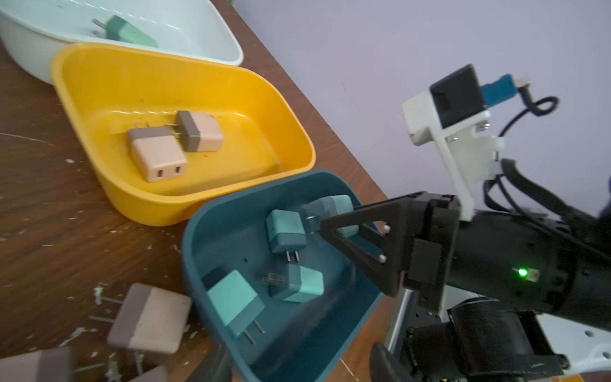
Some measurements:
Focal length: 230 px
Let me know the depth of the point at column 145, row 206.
Approximately 0.180 m.
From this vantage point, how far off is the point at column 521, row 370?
Approximately 0.221 m.
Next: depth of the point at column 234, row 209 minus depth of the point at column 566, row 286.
Approximately 0.090 m.
